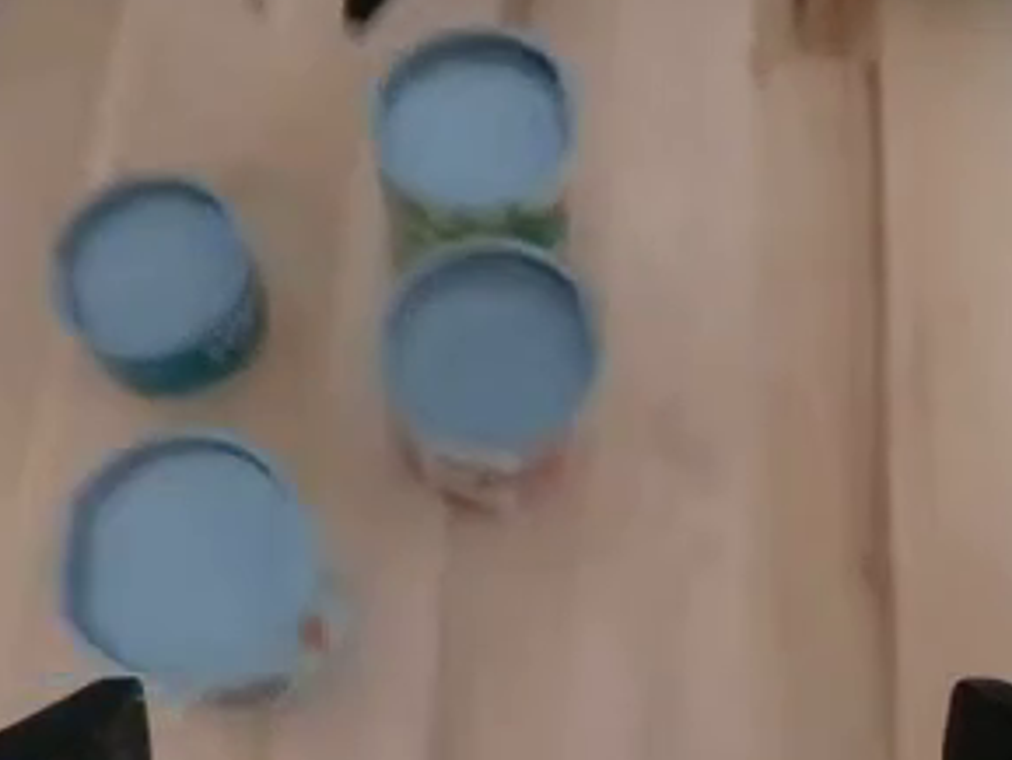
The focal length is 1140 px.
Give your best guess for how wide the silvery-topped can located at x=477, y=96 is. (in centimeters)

5.8 centimeters.

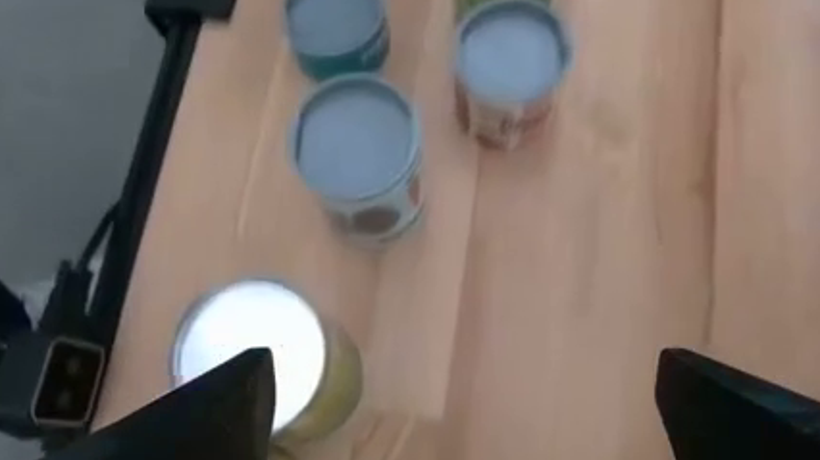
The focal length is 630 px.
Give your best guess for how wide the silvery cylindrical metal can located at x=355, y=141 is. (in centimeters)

6.0 centimeters.

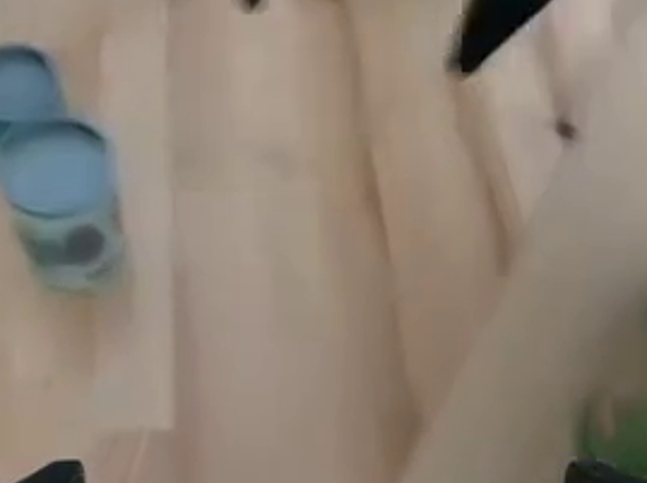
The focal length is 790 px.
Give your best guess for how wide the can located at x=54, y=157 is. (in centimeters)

5.3 centimeters.

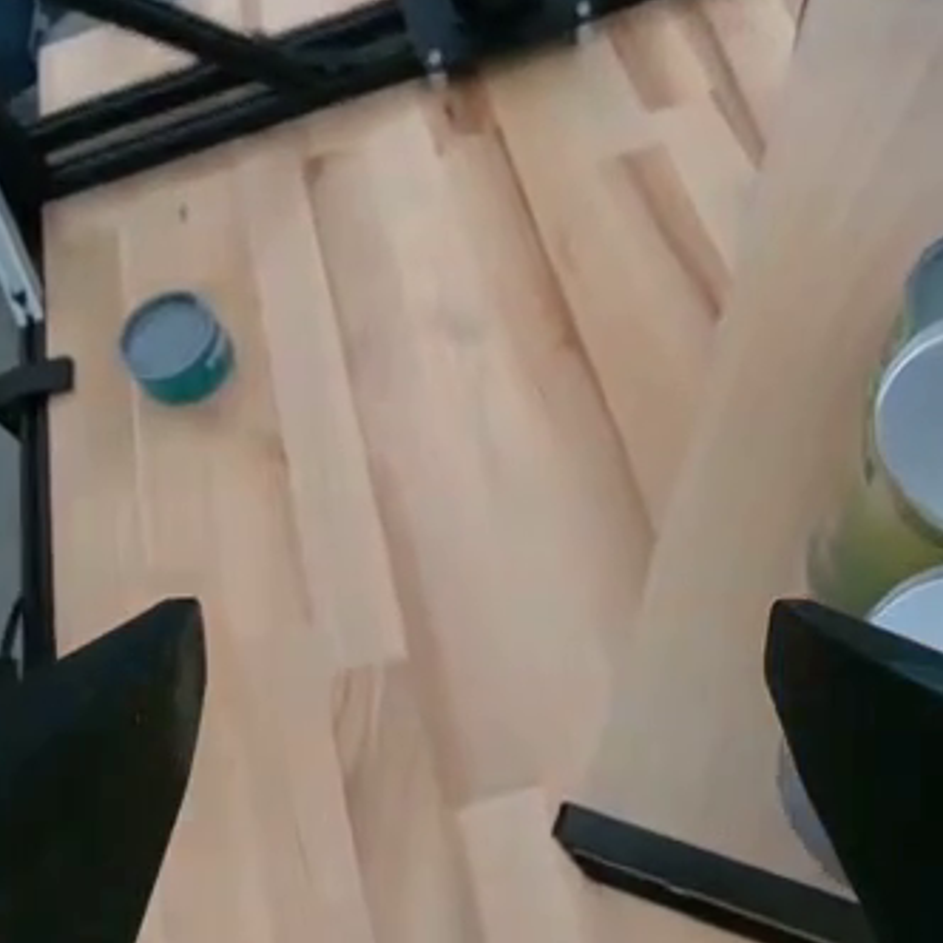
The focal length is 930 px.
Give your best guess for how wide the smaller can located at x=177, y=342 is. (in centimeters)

7.2 centimeters.

